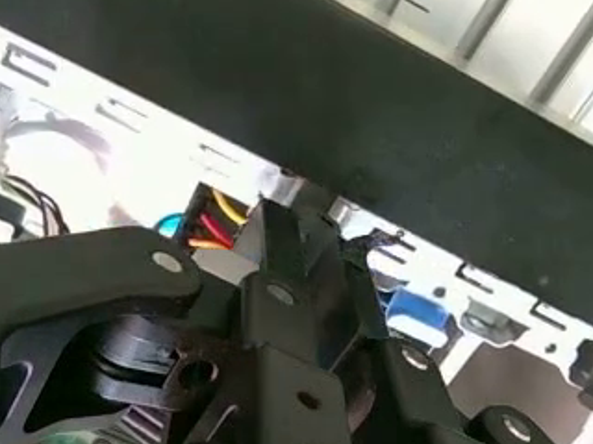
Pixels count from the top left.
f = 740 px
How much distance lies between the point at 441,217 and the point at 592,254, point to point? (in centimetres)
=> Around 3.6 cm.
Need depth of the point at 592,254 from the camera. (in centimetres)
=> Around 17.3 cm.
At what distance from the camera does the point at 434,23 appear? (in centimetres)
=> Around 32.2 cm.
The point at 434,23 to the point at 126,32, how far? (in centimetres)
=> Around 19.7 cm.
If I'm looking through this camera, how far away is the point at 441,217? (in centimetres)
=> Around 16.9 cm.
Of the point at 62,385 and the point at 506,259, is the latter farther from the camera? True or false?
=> True.
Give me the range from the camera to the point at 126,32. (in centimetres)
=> Around 15.3 cm.
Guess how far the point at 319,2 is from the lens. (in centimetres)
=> Around 15.2 cm.
